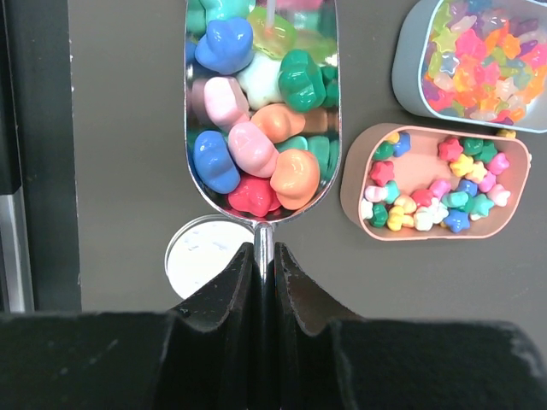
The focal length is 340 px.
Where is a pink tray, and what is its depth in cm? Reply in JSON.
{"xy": [420, 166], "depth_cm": 33.2}
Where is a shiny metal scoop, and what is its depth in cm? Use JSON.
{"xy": [262, 226], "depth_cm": 12.3}
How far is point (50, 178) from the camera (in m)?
0.25
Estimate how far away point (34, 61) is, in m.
0.22
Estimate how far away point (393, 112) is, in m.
0.31
